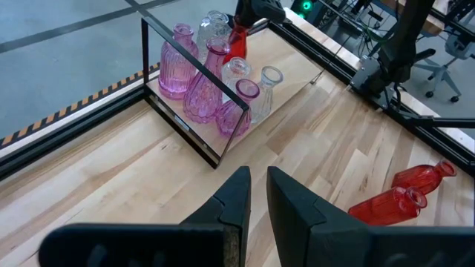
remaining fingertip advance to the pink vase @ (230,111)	0.266 m.
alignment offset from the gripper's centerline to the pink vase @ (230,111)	0.024 m left, 0.037 m down.
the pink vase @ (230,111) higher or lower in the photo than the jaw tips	Higher.
